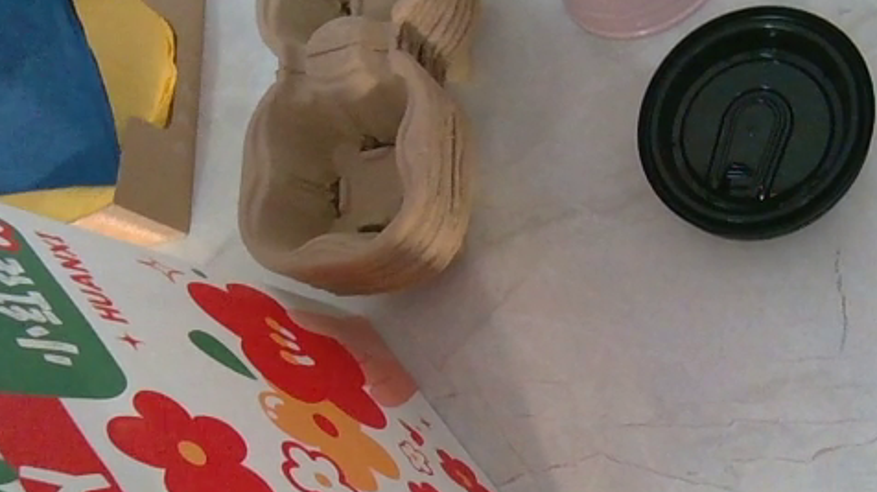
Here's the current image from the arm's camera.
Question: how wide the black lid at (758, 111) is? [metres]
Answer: 0.089 metres

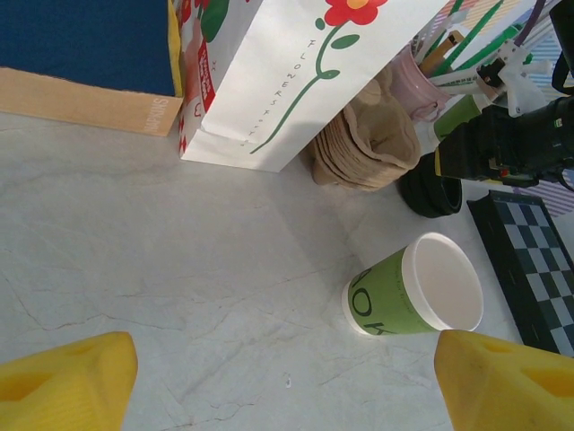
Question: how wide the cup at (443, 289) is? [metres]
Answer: 0.077 metres

